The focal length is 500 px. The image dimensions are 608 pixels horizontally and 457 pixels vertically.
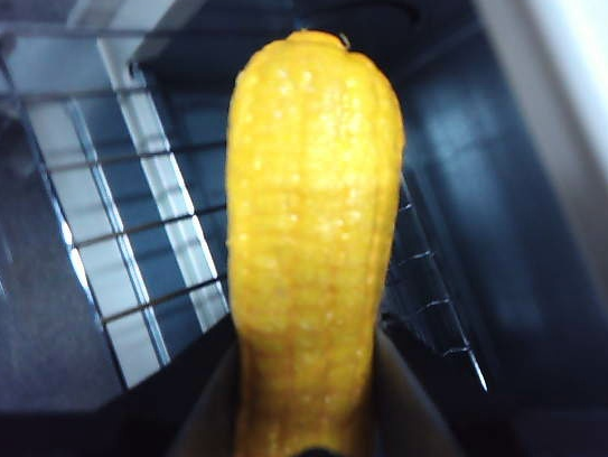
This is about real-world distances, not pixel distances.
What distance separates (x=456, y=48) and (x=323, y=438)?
258mm

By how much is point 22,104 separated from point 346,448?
0.194 metres

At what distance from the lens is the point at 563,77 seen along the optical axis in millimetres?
97

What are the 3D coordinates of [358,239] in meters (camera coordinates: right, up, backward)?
(0.011, -0.002, -0.102)

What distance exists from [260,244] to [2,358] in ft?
0.469

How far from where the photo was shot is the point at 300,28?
0.239 meters

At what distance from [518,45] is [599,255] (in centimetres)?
4.8

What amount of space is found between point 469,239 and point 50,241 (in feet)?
0.791

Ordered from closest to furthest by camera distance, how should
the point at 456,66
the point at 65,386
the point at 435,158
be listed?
the point at 65,386
the point at 456,66
the point at 435,158

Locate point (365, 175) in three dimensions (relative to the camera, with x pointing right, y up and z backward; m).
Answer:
(0.012, 0.011, -0.100)

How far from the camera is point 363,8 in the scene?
0.803 feet

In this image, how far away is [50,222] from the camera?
214 mm

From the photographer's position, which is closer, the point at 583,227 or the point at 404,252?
the point at 583,227

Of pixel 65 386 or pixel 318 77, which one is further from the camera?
pixel 65 386

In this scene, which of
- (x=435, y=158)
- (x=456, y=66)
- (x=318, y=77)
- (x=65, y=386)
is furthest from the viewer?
(x=435, y=158)

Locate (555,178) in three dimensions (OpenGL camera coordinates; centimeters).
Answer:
(5.5, 1.1, -11.0)

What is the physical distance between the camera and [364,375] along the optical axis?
0.358 feet

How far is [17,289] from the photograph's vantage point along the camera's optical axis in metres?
0.199

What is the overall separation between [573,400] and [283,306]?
11.42 inches

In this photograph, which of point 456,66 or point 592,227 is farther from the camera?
point 456,66

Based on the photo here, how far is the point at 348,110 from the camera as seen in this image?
0.323 ft

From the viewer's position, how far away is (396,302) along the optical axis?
291 millimetres

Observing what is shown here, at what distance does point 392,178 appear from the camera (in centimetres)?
10.5
